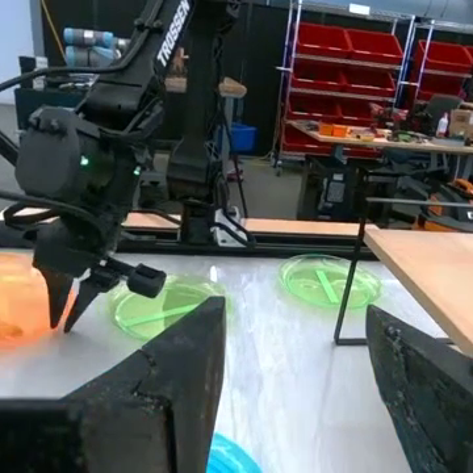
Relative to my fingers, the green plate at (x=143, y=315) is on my left.
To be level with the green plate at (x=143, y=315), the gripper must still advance 337 millimeters.
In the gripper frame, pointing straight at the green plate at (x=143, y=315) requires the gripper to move down.
